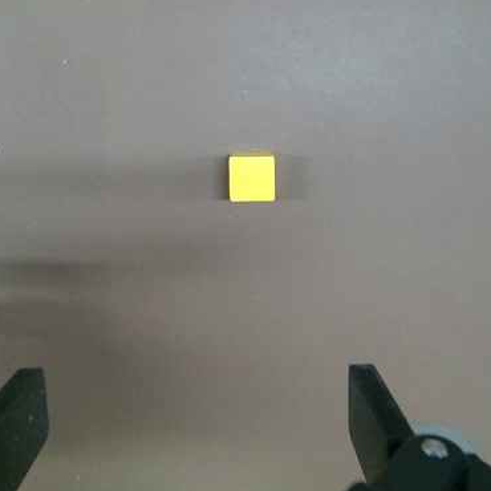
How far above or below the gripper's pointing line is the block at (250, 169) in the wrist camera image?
3 centimetres up.
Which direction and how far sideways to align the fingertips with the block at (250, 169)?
4 centimetres right.
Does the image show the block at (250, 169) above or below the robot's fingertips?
Above.
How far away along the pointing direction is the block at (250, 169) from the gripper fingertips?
Approximately 41 centimetres.
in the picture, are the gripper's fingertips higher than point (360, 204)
No.
